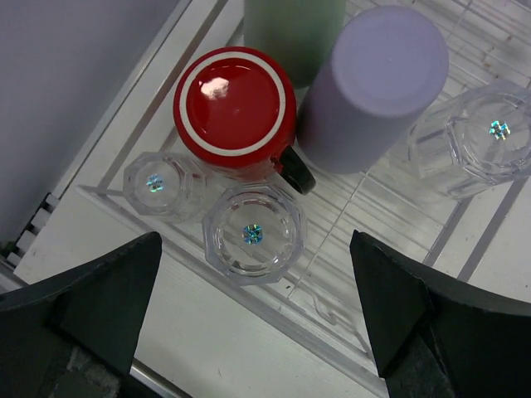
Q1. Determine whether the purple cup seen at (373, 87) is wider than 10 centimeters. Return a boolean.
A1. false

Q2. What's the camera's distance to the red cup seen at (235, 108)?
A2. around 21.2 centimeters

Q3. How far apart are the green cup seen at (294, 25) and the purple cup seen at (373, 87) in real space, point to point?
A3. around 7.7 centimeters

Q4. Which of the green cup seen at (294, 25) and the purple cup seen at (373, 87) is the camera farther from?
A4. the green cup

